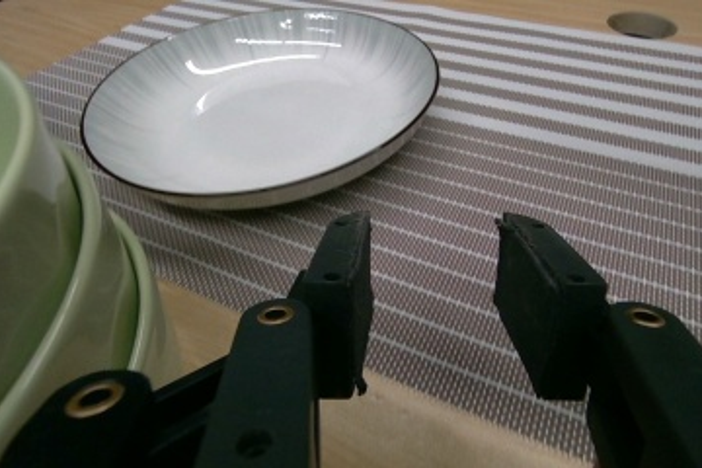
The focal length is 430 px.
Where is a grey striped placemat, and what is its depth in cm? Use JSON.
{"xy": [584, 135], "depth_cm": 23.2}
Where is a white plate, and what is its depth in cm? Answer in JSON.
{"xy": [268, 102], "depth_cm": 25.5}
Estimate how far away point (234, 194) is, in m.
0.162
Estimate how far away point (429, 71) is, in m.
0.224
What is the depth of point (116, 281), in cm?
8.8
